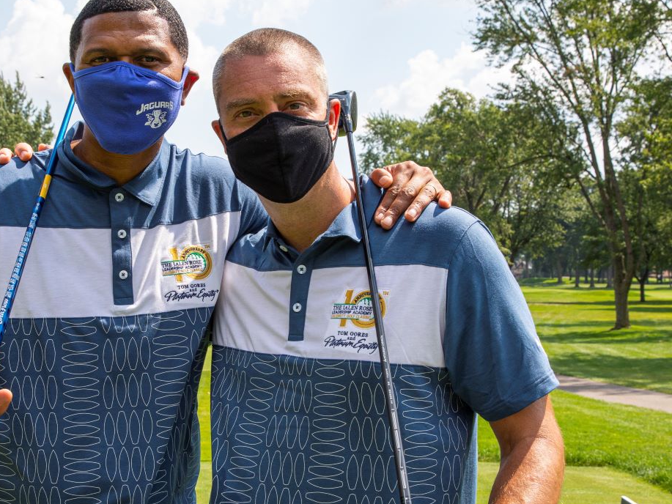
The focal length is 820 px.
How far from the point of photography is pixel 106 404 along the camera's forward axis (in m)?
2.10

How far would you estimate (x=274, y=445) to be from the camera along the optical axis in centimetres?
204

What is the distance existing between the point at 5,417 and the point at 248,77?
1139mm

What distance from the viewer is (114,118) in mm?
2360

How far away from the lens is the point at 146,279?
225cm

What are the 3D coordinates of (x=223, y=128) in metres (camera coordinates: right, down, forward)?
(-0.33, -0.36, 2.40)

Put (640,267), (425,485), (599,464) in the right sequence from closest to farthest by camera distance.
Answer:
1. (425,485)
2. (599,464)
3. (640,267)

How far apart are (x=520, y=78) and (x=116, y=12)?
92.8 feet

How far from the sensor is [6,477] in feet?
6.85

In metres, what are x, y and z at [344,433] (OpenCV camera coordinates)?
(0.02, 0.45, 2.03)

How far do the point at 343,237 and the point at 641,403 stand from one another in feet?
47.1

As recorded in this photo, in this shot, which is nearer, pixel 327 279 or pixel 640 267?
pixel 327 279

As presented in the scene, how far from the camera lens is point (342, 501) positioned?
2.01 metres

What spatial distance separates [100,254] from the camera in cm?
225

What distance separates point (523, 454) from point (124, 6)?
1680mm

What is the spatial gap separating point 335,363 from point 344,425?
6.1 inches

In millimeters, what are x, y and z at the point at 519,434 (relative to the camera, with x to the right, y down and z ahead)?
(453, 456, 2103)

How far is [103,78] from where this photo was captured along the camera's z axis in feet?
7.78

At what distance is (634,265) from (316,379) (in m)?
33.0

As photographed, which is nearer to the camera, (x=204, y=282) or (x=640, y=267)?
(x=204, y=282)

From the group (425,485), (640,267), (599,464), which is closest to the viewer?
(425,485)

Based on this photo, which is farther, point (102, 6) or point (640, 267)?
point (640, 267)

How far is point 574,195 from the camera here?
48.4 meters
